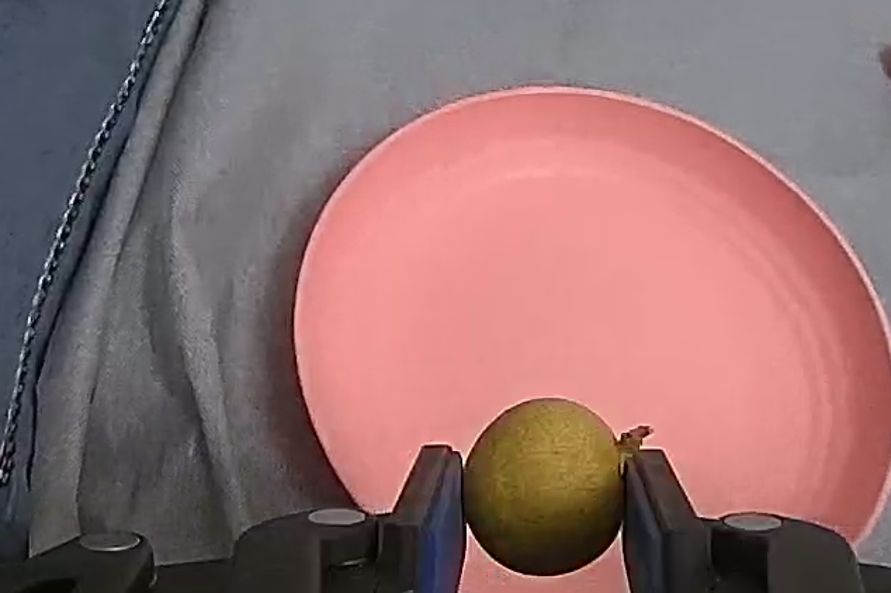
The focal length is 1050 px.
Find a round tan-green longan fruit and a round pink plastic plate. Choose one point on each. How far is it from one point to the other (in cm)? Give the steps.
Round tan-green longan fruit: pixel (547, 488), depth ≈ 13.4 cm
Round pink plastic plate: pixel (576, 250), depth ≈ 35.7 cm
Gap across the image ≈ 2.7 cm
Depth gap = 35.7 − 13.4 = 22.3 cm
Total distance = √(gap across the image² + depth gap²) = √(2.7² + 22.3²) = 22.5 cm
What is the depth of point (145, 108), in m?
0.324
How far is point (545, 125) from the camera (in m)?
0.371
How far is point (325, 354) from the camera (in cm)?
30.1
